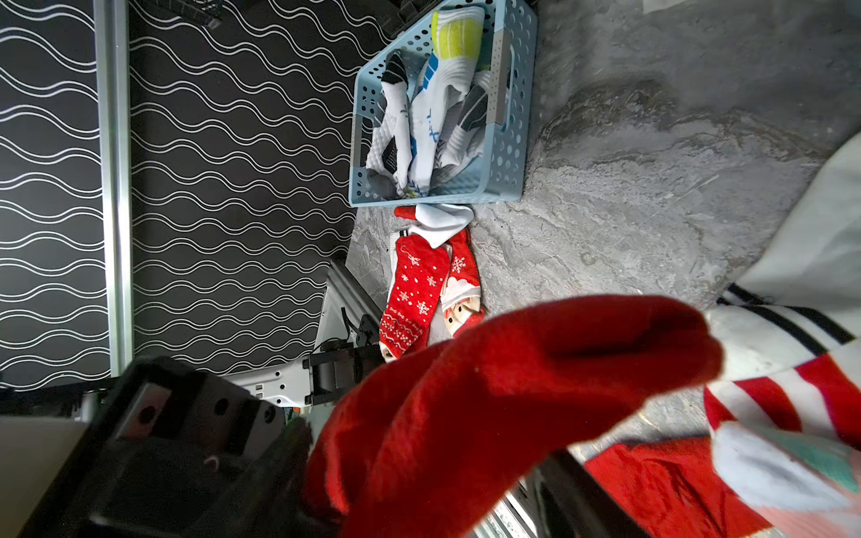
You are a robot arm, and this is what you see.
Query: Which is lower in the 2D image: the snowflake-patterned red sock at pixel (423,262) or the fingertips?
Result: the fingertips
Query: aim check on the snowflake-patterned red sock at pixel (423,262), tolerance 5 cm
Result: no
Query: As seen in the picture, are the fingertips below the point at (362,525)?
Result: no
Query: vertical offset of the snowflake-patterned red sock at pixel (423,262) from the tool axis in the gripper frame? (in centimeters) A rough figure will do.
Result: down: 11
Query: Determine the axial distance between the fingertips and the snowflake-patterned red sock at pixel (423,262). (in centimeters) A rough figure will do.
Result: 33
